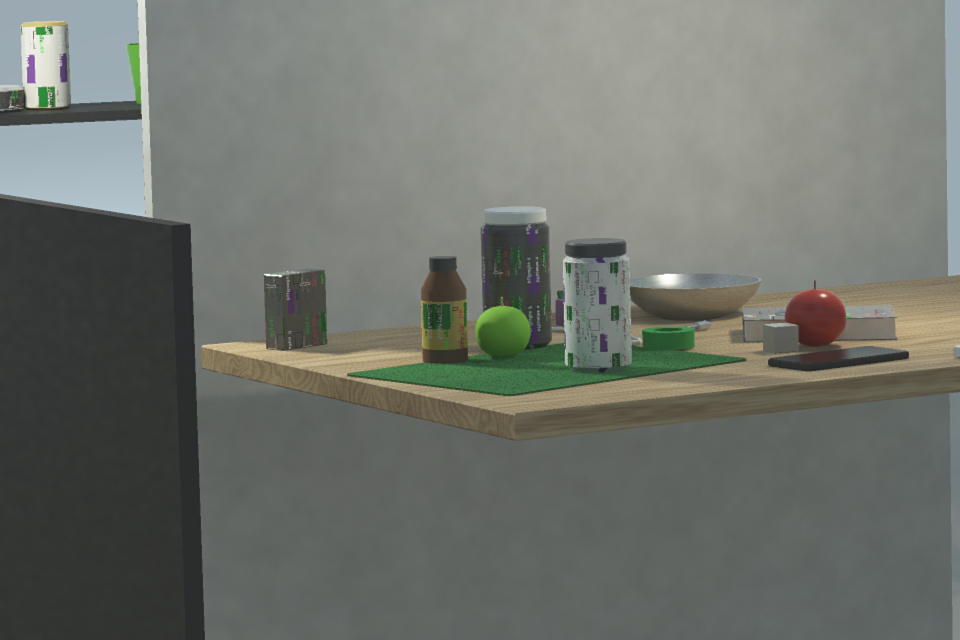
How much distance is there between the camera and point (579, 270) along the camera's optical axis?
4.176 m

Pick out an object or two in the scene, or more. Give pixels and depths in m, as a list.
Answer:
- bowl (692, 294): 4.598 m
- bottle (444, 313): 4.290 m

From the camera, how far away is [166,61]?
4.586 metres

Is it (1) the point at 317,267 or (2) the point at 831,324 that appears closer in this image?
(2) the point at 831,324

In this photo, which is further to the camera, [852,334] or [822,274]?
[822,274]

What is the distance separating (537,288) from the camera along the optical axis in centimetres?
439.2

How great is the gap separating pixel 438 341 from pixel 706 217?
768 millimetres

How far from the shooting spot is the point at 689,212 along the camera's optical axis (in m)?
4.959

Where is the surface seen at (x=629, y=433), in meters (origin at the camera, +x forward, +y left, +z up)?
(4.945, -0.186, -0.141)

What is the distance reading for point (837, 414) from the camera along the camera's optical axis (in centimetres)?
509.8

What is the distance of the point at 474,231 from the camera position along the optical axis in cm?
480.9

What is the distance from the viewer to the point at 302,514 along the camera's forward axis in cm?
472.7

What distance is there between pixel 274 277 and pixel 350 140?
315mm

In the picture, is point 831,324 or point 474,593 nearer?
point 831,324

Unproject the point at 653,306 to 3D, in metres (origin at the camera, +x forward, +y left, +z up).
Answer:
(4.630, -0.202, 0.016)

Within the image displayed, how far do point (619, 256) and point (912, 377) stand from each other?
332mm

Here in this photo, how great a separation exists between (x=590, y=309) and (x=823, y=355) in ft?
0.856

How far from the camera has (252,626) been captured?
15.444 feet
